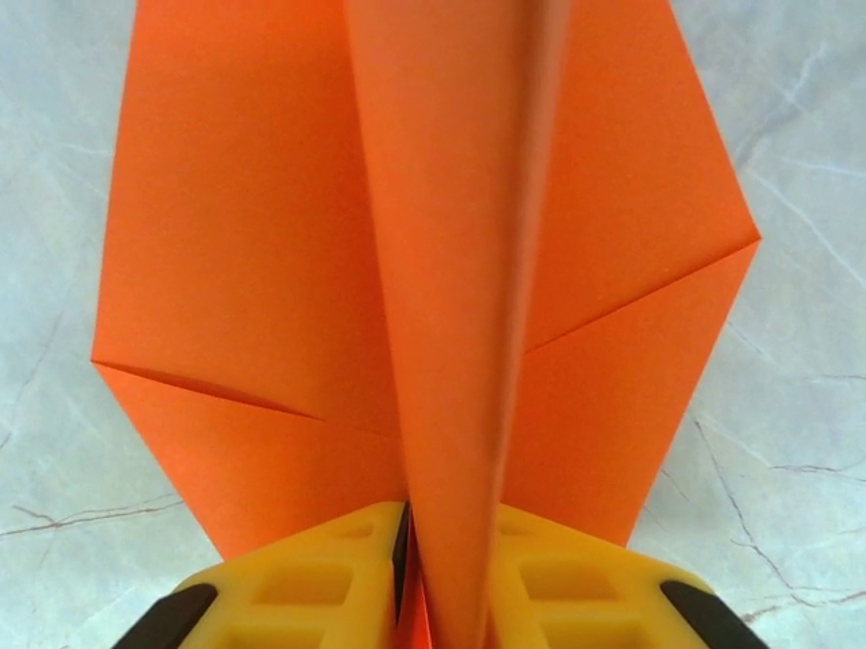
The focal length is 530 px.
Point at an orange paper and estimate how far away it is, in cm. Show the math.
Pixel: (521, 141)
Opposite edges: (98, 323), (721, 323)
Size in pixels = 721 - 98 = 623 px
Real size: about 10.0 cm
Distance = focal length * real size / size in pixels = 530 * 10.0 / 623 = 8.5 cm
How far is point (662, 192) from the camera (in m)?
0.081
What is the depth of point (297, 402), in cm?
8.7
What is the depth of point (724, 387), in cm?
8.9
